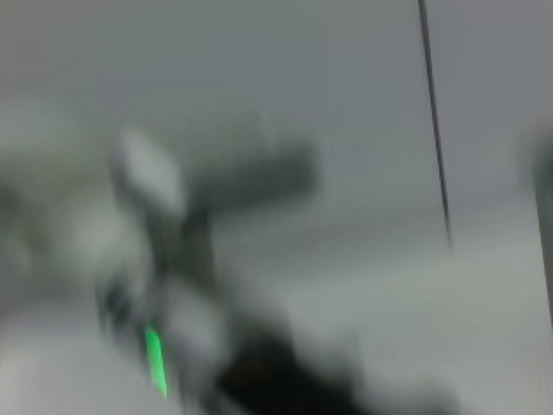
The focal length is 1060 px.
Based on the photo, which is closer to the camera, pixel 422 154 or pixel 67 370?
pixel 67 370

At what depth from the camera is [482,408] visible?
618mm

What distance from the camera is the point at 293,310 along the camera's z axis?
0.765 metres

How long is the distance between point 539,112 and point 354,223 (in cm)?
17.7

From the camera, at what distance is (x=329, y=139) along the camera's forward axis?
34.78 inches

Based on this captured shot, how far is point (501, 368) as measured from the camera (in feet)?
2.143

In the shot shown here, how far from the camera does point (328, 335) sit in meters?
0.725

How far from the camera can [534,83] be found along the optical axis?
878mm

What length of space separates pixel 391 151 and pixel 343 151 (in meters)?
0.040

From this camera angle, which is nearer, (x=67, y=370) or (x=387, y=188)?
(x=67, y=370)

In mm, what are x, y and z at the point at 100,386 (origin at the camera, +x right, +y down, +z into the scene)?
(-120, 122, 717)

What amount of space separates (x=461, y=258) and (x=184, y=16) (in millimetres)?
282

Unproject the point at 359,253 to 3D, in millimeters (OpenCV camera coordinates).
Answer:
(65, 36, 833)

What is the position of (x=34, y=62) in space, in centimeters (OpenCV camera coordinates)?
(-19.3, -11.6, 83.4)

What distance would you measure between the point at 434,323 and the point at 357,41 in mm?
251

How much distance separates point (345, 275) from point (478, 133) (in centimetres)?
18.7

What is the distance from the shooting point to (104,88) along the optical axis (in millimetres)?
848

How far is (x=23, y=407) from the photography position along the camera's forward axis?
0.711m

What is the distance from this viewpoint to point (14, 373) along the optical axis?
0.755m
